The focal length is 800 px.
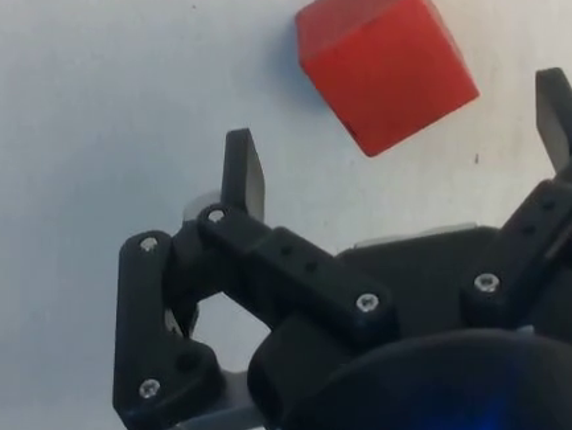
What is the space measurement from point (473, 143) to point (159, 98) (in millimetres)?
142

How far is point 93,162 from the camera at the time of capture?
0.371 meters

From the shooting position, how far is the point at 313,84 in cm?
29.2

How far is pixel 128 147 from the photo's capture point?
0.366 m

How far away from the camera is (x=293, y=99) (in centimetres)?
35.2

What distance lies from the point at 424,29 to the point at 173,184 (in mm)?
150

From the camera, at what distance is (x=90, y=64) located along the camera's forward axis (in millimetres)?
343

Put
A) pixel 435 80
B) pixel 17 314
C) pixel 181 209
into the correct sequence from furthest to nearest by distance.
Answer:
1. pixel 17 314
2. pixel 181 209
3. pixel 435 80

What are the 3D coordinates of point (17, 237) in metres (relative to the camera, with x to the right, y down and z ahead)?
(-0.131, 0.011, 0.395)

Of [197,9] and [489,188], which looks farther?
[489,188]

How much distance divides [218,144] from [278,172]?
0.100 ft

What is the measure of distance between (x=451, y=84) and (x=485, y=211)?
0.111 m

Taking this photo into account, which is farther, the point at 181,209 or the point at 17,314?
the point at 17,314

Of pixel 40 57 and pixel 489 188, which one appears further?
pixel 489 188

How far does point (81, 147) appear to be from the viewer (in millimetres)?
366

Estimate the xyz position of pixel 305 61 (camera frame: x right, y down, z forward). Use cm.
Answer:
(0.7, -5.5, 28.7)

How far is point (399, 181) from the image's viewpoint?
37.6 cm

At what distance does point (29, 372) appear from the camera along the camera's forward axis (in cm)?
44.7

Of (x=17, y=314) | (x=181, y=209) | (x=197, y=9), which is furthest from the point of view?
(x=17, y=314)

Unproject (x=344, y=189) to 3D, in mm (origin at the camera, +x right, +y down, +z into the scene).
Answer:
(27, -12, 378)

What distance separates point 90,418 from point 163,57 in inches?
9.13

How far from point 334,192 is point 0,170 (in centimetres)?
15.4

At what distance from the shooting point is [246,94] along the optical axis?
35.0 cm
